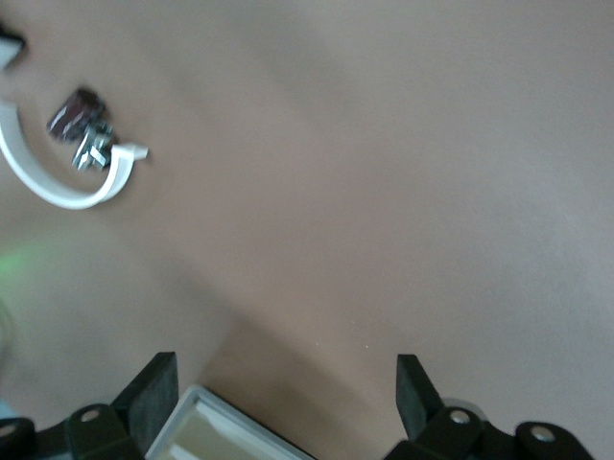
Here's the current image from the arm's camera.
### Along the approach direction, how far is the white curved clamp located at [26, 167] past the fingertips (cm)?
27.7

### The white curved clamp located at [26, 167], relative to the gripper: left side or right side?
left

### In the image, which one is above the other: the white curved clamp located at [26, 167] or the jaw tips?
the white curved clamp located at [26, 167]

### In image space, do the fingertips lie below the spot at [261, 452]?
no

